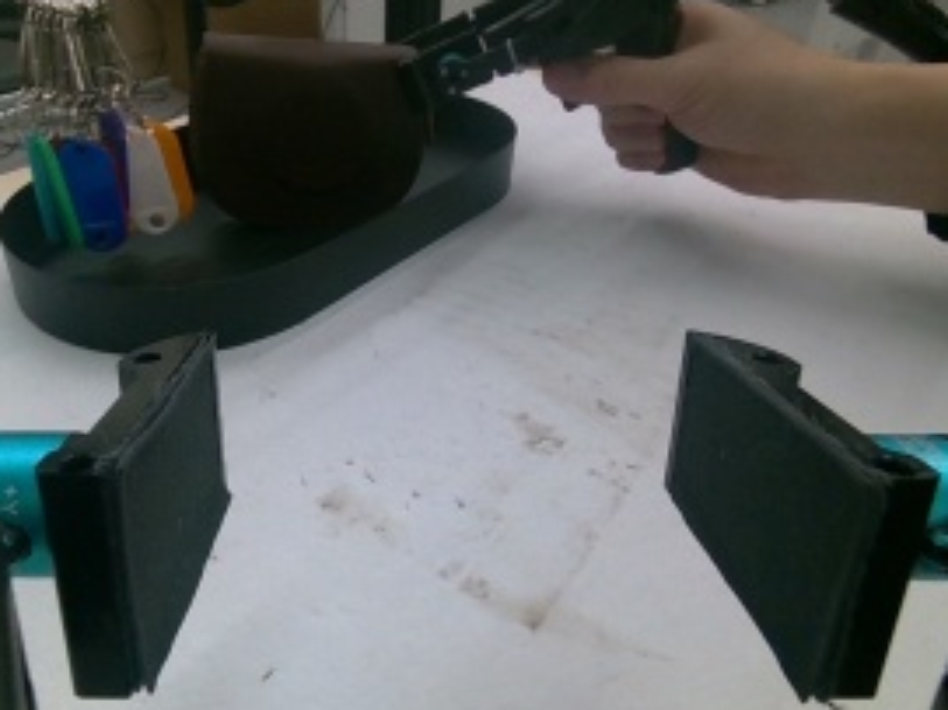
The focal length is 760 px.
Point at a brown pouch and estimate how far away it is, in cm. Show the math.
Position in the image: (306, 124)
Edge pixels: (190, 131), (421, 131)
Size in the image = 421 − 190 = 231 px
Real size ≈ 10.5 cm
Distance = focal length × real size / size in the image = 760 × 10.5 / 231 = 34.5 cm
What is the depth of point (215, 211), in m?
0.40
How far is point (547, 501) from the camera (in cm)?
23.6
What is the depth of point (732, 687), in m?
0.19
